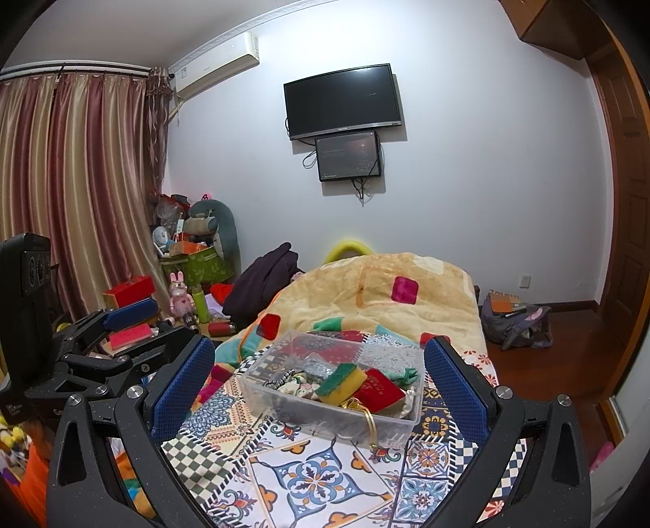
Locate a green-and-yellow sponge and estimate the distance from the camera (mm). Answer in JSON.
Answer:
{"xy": [343, 384], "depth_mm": 306}

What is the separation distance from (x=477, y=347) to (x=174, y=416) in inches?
27.91

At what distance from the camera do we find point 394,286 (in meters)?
0.806

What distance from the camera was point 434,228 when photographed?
147.3 centimetres

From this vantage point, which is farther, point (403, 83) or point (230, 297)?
point (403, 83)

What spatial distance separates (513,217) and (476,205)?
290 mm

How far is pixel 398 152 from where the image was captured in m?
1.387

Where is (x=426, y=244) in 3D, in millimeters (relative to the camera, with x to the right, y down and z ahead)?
(710, -162, 1525)

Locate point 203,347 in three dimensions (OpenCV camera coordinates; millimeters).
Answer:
(-49, 33, 96)

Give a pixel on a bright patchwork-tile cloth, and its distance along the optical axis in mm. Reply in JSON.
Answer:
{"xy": [321, 483], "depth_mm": 232}

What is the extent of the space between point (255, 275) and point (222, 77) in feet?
5.832

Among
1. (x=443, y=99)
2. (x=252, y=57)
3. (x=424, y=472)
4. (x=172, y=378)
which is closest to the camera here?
(x=172, y=378)

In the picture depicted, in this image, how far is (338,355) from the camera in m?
0.460

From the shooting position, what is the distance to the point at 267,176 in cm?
172.7

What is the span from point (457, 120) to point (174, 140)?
2363 mm

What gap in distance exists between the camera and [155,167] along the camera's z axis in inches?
71.78

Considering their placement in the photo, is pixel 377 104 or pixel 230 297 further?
pixel 377 104

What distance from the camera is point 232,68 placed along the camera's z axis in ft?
4.723

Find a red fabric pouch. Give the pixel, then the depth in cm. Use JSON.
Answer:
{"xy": [380, 391], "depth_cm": 30.5}

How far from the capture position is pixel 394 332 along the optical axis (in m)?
0.629
